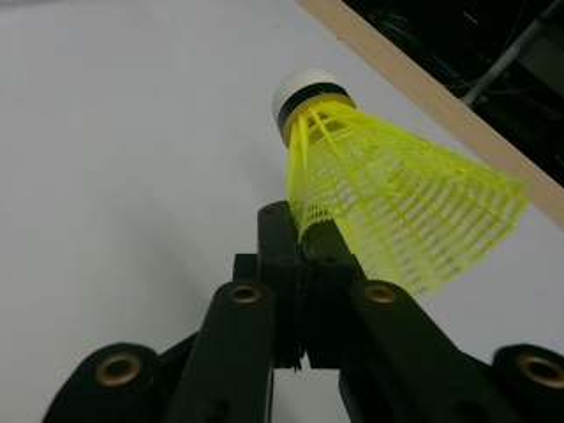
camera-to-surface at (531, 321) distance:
24.4 centimetres
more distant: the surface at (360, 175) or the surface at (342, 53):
the surface at (342, 53)
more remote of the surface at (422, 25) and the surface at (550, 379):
the surface at (422, 25)
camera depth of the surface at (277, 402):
17.1 centimetres
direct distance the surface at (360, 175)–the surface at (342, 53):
28.1 centimetres
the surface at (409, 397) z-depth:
5.1 centimetres
